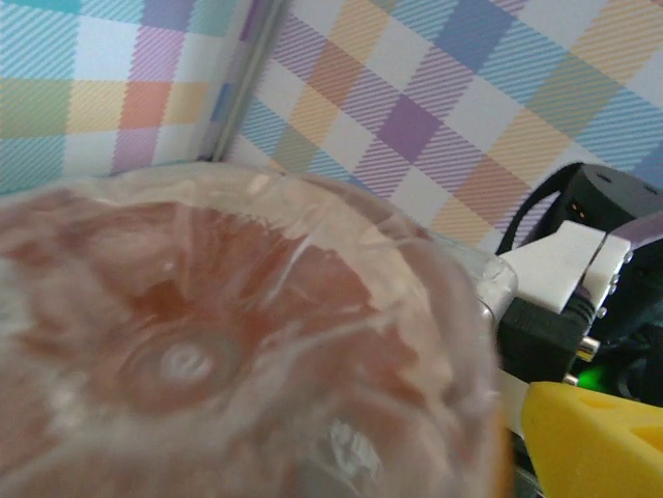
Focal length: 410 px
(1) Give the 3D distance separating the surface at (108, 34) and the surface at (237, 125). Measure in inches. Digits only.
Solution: 13
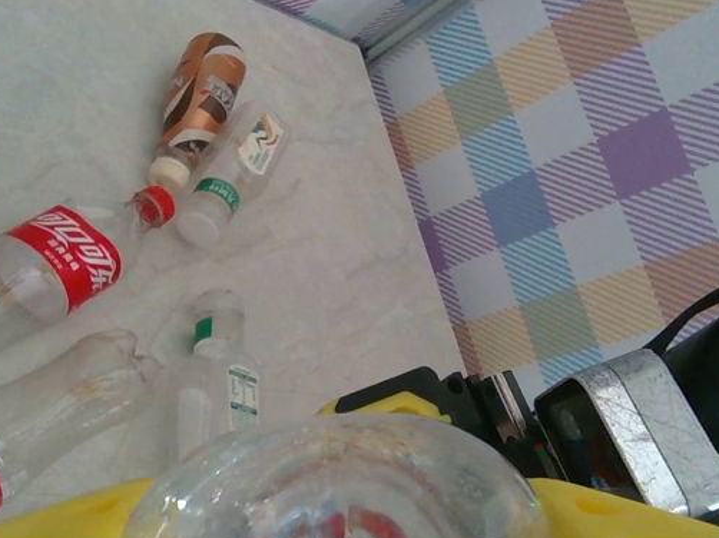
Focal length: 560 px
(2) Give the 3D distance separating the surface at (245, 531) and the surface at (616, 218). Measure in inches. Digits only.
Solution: 30
